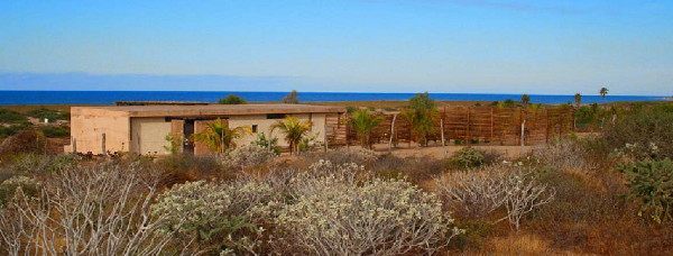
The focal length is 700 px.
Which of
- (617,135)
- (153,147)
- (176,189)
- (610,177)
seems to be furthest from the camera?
(153,147)

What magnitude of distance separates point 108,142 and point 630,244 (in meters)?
17.7

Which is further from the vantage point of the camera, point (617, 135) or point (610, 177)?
point (617, 135)

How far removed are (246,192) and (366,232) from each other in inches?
74.6

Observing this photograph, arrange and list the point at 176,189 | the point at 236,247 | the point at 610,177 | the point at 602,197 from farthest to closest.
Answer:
1. the point at 610,177
2. the point at 602,197
3. the point at 176,189
4. the point at 236,247

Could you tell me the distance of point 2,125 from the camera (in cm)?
4341

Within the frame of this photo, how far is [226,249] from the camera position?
7.01 meters

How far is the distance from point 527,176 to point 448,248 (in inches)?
134

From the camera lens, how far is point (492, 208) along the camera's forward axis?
408 inches

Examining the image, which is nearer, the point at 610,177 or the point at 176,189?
the point at 176,189

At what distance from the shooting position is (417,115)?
2745cm

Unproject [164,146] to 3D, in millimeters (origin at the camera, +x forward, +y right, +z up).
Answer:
(21734, -5333, -573)

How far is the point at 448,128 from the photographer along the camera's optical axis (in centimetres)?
2891

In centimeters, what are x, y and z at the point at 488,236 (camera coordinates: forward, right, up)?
(940, 204, -145)

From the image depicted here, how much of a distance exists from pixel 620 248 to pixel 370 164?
317 inches

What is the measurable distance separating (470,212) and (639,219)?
2.34 m

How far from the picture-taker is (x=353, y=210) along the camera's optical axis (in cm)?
752

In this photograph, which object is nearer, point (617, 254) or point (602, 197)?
point (617, 254)

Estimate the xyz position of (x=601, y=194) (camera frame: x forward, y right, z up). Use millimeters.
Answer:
(10992, 4156, -1045)

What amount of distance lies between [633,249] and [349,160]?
27.2ft

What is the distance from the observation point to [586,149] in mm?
16094

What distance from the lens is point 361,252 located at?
7.20 metres

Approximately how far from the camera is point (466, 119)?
28.9m
